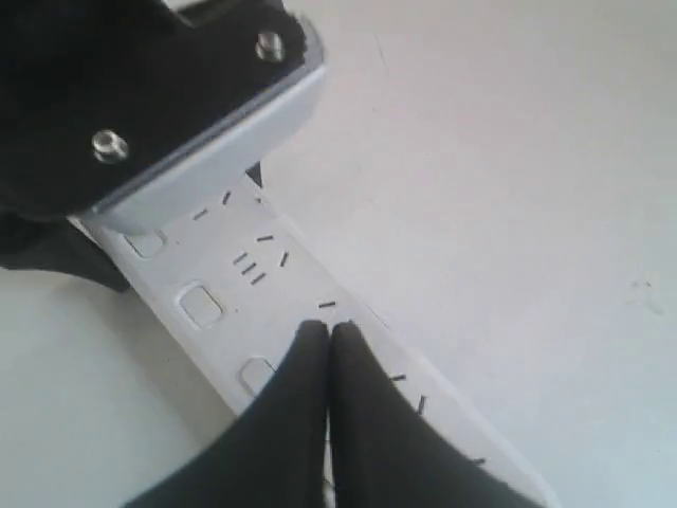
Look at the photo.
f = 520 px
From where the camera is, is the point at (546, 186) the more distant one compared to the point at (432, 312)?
Yep.
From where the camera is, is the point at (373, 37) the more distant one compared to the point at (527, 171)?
Yep.
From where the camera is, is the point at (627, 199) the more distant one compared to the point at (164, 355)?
Yep.
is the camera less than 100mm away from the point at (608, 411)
Nope.
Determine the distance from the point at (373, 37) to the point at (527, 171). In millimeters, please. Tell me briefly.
Estimated: 154mm.
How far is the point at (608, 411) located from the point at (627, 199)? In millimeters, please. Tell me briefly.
Around 143mm.
